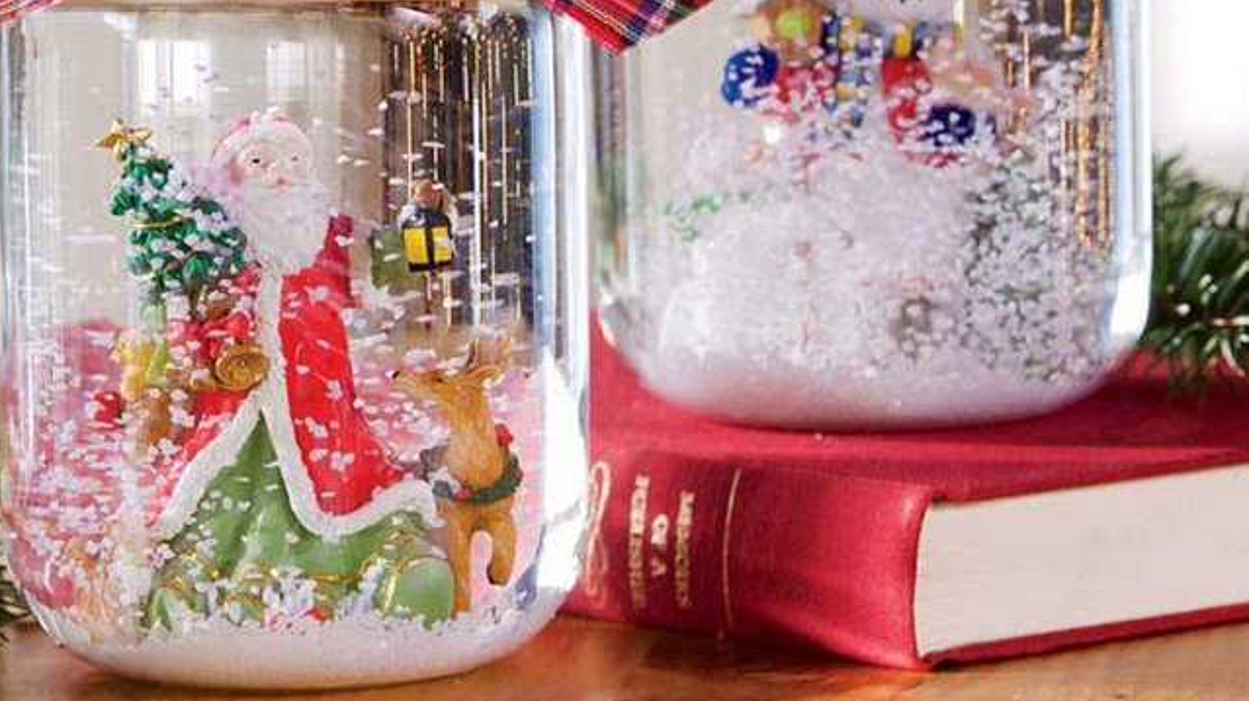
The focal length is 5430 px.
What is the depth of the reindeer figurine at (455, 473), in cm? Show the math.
Edges: (405, 366), (469, 610)
Physical size ≈ 4.9 cm
Apparent size = √((469 − 405)² + (610 − 366)²) = 252 px
Depth = focal length × physical size ÷ apparent size = 5430 × 4.9 ÷ 252 = 105.6 cm
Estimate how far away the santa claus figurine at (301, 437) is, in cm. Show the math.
Edges: (285, 116), (294, 617)
Physical size ≈ 9.7 cm
Apparent size = √((294 − 285)² + (617 − 116)²) = 501 px
Depth = focal length × physical size ÷ apparent size = 5430 × 9.7 ÷ 501 = 105.1 cm
